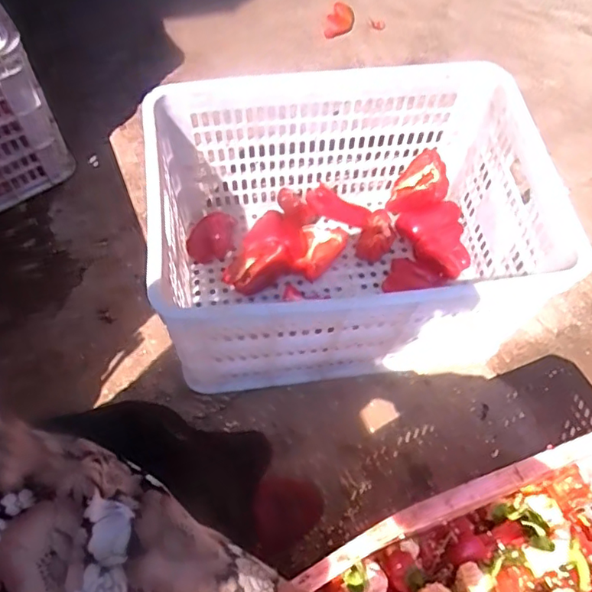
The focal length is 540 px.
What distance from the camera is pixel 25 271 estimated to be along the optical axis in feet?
3.37

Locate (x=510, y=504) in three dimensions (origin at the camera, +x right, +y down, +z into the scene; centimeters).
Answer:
(25.8, 25.0, 65.5)

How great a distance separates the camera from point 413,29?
127.9cm

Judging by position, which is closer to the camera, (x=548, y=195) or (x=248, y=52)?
(x=548, y=195)

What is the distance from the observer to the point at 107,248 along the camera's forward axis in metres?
1.04

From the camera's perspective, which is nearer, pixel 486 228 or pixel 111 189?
pixel 486 228

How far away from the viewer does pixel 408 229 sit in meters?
0.93

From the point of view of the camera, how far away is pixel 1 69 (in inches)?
35.44

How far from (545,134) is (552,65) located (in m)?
0.24

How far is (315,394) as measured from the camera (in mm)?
841

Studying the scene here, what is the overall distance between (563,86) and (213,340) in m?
1.00

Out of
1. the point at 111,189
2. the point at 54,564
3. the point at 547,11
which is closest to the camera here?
the point at 54,564

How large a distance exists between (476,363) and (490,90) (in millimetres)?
425

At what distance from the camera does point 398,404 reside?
0.86 m

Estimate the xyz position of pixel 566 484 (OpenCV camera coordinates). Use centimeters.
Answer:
(33.9, 23.6, 68.3)

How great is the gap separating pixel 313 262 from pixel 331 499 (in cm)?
37.7

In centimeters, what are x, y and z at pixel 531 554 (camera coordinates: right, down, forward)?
(26.5, 29.2, 61.6)

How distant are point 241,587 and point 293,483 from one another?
579mm

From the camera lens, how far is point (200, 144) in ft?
2.81

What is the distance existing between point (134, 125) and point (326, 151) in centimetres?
54.2

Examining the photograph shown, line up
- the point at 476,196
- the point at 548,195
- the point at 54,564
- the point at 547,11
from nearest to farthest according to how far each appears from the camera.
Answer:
the point at 54,564 → the point at 548,195 → the point at 476,196 → the point at 547,11

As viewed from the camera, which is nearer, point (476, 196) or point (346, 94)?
point (346, 94)

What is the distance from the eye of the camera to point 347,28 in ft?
4.18
